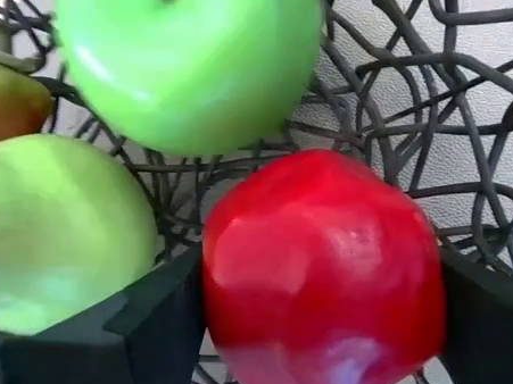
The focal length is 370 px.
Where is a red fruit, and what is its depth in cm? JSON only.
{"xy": [324, 292], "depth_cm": 7.4}
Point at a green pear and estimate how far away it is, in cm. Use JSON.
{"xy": [39, 230], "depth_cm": 10.6}
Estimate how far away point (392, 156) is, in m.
0.151
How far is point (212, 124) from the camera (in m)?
0.104
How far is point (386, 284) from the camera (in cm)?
7.5
